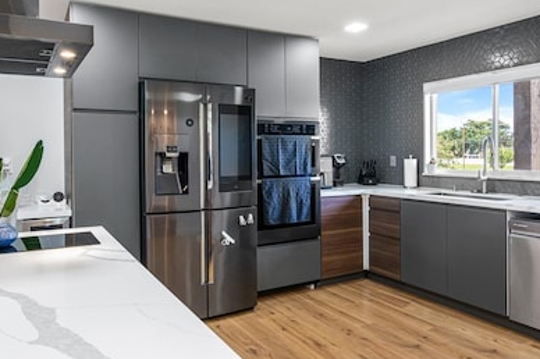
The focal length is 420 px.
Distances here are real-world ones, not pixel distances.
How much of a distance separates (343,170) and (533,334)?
240 cm

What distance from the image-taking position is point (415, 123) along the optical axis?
14.7 ft

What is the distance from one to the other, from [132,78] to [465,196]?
9.35 ft

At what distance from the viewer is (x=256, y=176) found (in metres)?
3.46

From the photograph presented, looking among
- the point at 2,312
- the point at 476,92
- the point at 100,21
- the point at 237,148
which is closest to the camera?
the point at 2,312

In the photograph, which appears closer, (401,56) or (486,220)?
(486,220)

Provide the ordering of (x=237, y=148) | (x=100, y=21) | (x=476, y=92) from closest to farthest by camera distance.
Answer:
(x=100, y=21) → (x=237, y=148) → (x=476, y=92)

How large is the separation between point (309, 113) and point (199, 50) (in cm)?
121

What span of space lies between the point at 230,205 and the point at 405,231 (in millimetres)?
1618

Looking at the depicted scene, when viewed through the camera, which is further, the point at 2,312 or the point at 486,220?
the point at 486,220

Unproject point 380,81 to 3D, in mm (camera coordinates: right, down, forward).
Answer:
(1242, -1130, 4856)

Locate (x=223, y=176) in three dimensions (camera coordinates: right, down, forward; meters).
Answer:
(-0.37, -0.03, 3.25)

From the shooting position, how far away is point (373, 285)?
4118 millimetres

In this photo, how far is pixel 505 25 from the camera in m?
3.64

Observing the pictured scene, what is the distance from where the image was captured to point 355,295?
3821 millimetres

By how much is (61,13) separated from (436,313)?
3653 millimetres

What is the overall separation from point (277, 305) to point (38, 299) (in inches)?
103

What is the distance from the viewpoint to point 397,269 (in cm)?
395

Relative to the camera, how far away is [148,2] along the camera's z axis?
276 centimetres

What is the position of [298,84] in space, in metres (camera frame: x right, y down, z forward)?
(0.25, -0.87, 3.81)

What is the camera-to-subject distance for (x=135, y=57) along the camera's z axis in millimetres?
2920

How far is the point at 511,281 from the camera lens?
10.2 ft

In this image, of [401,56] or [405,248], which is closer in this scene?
[405,248]
